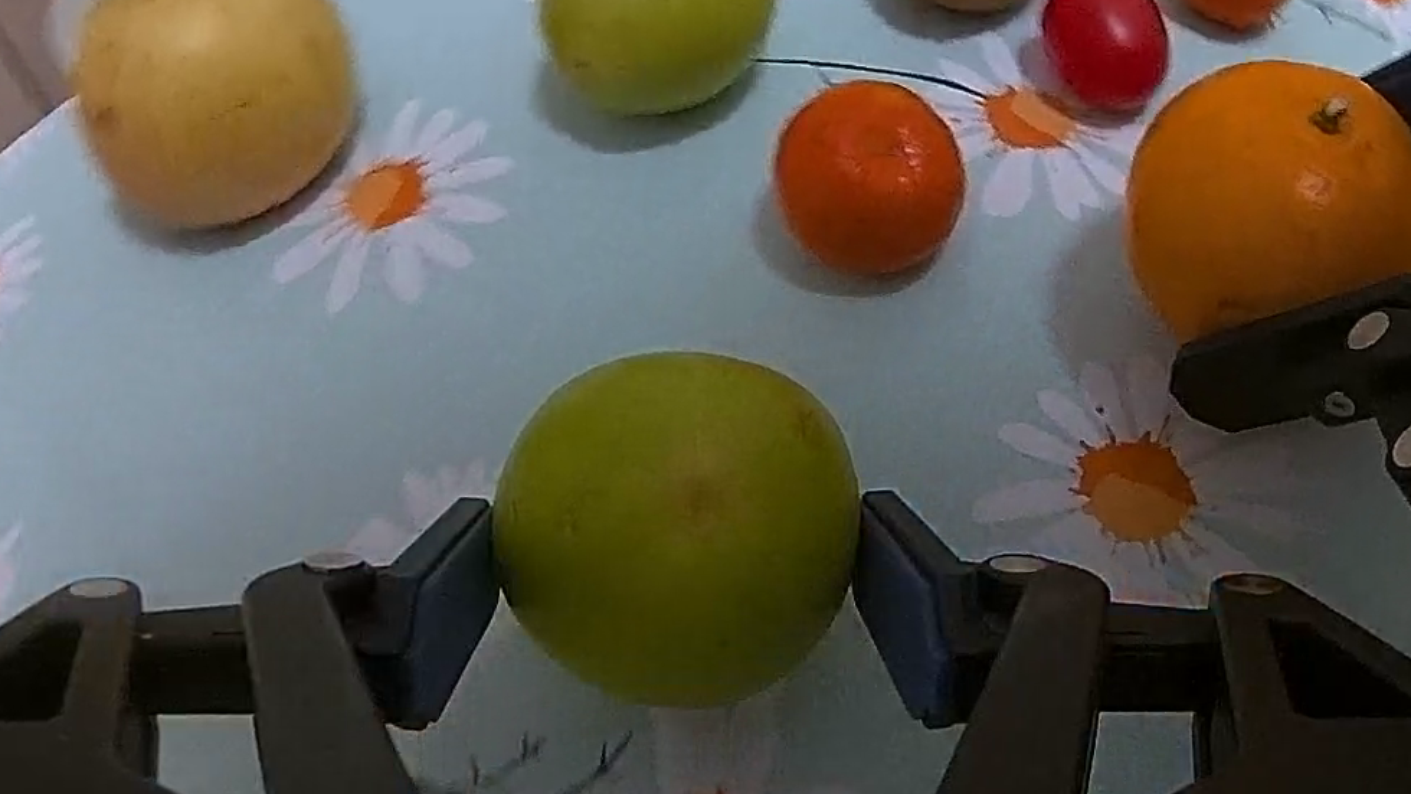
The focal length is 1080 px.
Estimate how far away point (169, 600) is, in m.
0.196
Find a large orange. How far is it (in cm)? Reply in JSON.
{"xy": [1269, 201], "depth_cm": 15.4}
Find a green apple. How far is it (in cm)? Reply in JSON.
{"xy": [677, 525], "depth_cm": 12.3}
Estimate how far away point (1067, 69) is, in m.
0.237
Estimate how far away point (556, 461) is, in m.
0.131
